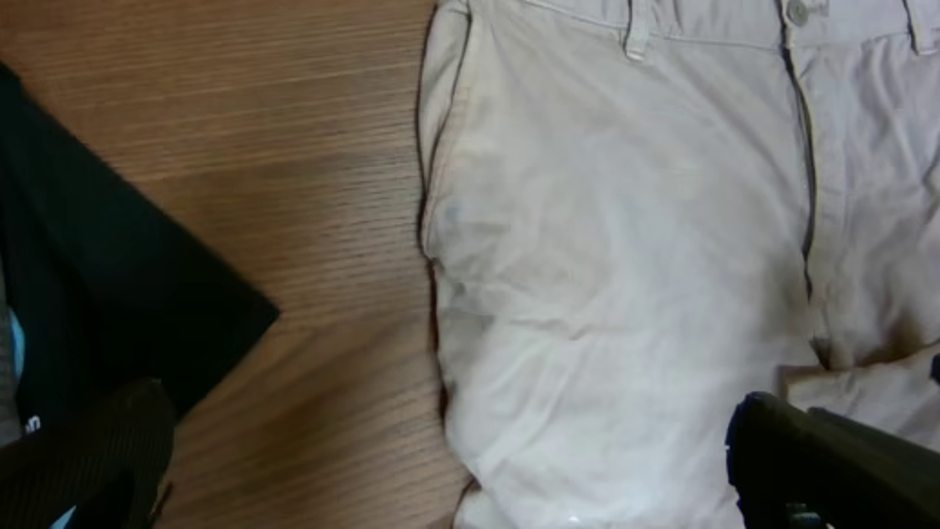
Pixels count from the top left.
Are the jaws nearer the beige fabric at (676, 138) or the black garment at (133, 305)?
the black garment

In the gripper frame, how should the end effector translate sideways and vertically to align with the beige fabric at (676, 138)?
right: 133 millimetres / down: 48 millimetres

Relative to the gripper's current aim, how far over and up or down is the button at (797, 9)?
right: 218 millimetres / up: 20 millimetres

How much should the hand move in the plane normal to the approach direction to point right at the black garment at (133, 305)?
left: 164 millimetres / down: 104 millimetres

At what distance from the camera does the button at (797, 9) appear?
about 372 millimetres

